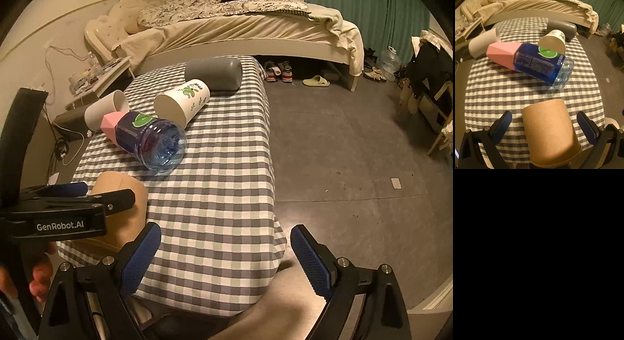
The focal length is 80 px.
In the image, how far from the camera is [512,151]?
11.8 cm

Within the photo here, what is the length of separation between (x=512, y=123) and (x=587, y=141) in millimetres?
185

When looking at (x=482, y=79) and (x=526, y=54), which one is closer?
(x=526, y=54)

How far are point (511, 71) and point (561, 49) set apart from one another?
130mm

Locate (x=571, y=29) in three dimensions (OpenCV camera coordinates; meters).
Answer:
(0.103, -0.185, 0.206)

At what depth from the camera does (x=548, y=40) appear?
160mm

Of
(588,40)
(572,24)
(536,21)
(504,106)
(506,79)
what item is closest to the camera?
(504,106)

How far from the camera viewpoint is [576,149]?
68 millimetres

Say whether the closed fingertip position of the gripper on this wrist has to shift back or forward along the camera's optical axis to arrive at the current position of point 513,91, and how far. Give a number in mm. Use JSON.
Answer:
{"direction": "forward", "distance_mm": 42}

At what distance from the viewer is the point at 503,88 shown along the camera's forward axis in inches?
6.75

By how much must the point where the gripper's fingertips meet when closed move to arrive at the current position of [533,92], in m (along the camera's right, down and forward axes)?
(-0.021, -0.024, 0.045)

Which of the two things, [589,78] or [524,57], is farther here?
[589,78]

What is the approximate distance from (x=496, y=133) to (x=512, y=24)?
1.323ft

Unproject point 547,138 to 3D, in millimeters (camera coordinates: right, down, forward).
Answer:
(8, 61, 74)

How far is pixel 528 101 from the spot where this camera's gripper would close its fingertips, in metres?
0.049

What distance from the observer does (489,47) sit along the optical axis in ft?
0.509

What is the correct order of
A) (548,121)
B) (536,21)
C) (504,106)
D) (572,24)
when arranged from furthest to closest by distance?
1. (536,21)
2. (572,24)
3. (504,106)
4. (548,121)

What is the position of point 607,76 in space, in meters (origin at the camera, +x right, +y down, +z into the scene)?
(0.976, -0.135, 0.845)

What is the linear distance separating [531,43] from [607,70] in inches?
49.33

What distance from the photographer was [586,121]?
76 mm

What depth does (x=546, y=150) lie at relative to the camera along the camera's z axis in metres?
0.067

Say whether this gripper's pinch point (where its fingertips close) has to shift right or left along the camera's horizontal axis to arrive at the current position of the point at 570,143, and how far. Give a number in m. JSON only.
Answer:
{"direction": "right", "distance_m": 0.029}

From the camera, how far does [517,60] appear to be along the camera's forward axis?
0.457ft

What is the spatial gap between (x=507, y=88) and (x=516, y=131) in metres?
0.096

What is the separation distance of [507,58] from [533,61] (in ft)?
0.184

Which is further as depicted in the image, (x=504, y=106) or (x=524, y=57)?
(x=504, y=106)

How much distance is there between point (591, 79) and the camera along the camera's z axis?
0.647ft
